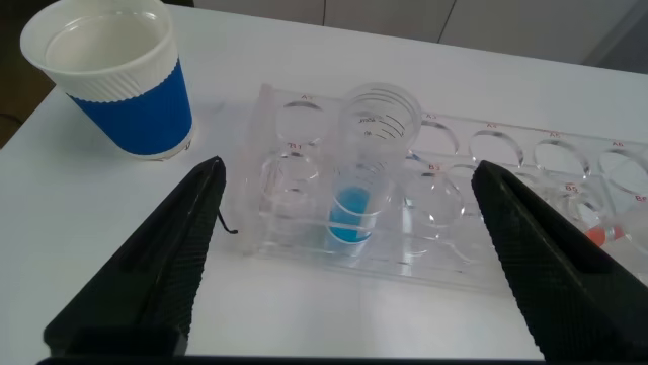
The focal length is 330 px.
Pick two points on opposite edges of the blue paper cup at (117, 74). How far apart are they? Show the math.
Real size: about 7.3 cm
Opposite edges: (83, 110), (170, 19)
Size in the image = sqrt((170 - 83)^2 + (110 - 19)^2) = 126 px
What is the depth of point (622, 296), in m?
0.07
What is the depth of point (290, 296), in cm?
19.7
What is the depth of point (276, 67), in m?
0.30
